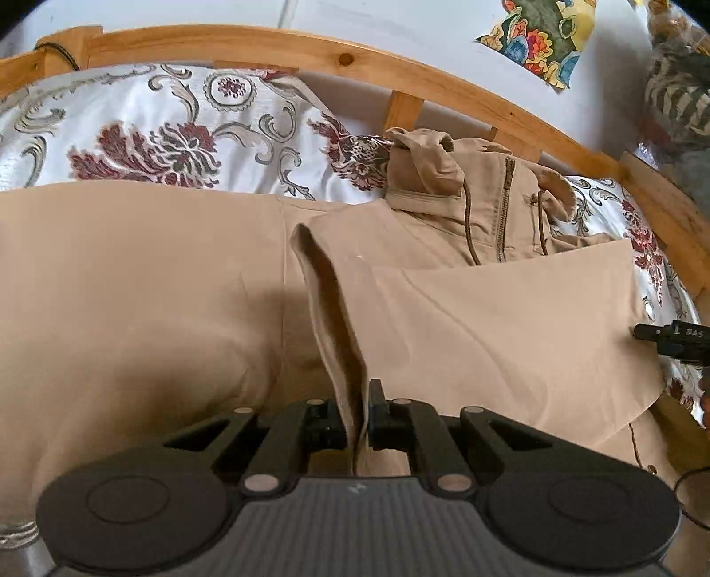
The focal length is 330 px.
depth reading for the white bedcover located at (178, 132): 230 mm.
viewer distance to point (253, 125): 295 mm.
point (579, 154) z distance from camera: 496 mm.
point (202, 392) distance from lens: 134 mm.
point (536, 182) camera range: 351 mm.
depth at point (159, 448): 65 mm.
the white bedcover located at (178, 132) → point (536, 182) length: 403 mm.
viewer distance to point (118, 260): 143 mm.
